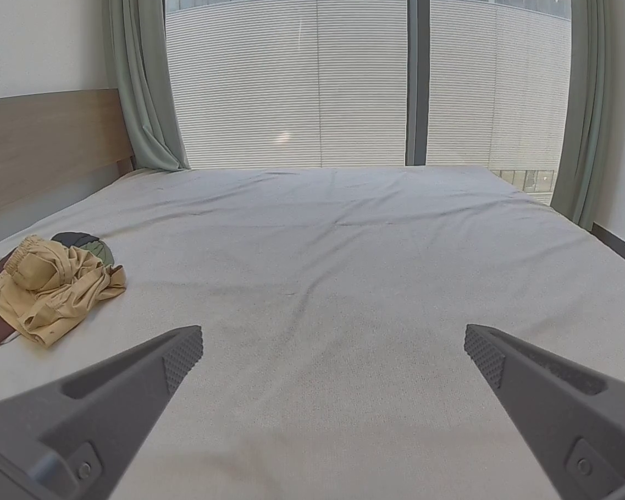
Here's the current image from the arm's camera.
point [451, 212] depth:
839mm
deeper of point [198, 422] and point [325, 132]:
point [325, 132]
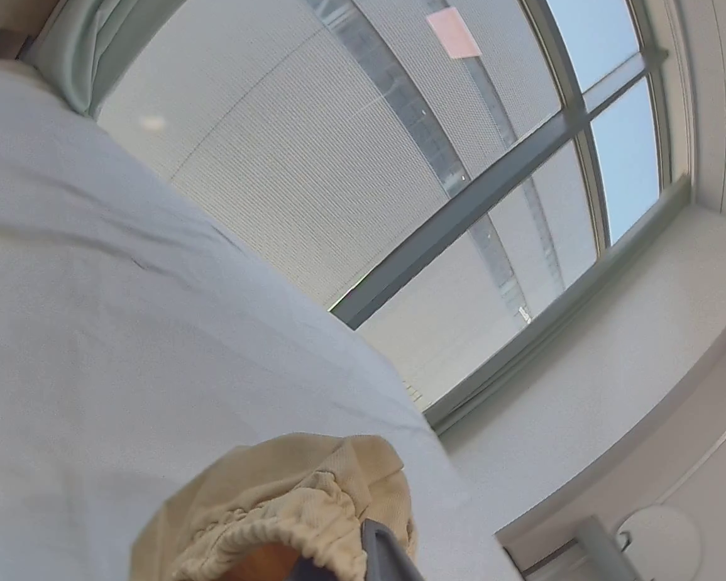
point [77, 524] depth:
146mm
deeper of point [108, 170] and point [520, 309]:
point [520, 309]
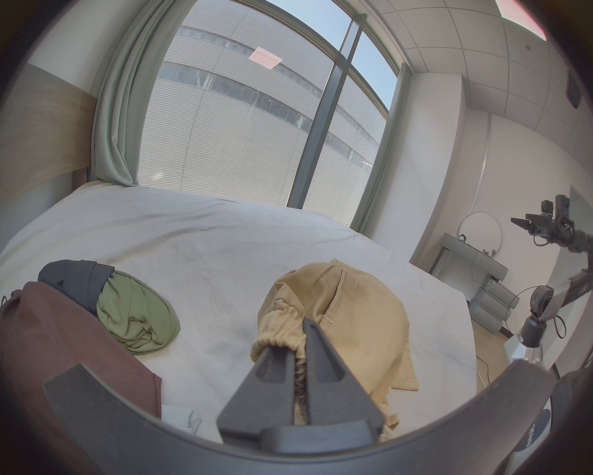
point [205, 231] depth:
482mm
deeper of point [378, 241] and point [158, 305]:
point [378, 241]
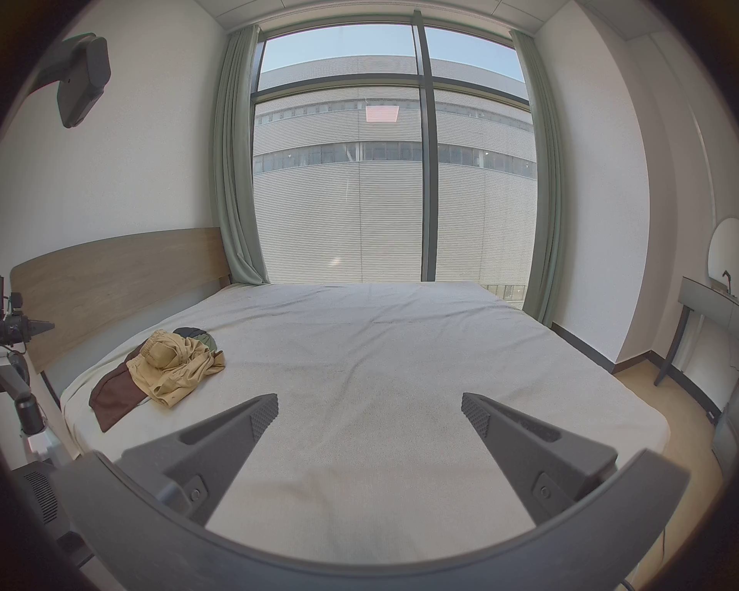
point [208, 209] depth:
1219mm
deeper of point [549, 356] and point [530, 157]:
point [530, 157]
